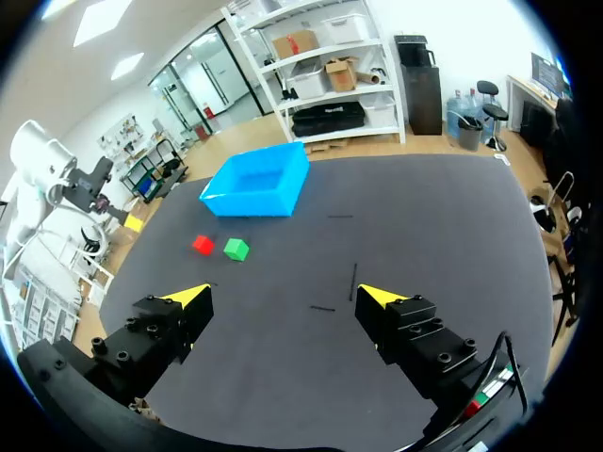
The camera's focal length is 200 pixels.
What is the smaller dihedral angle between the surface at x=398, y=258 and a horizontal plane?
0°
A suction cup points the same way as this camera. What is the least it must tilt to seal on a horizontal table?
43°
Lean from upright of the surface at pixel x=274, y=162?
5°
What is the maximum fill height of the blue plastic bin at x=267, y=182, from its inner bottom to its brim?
2.8 in
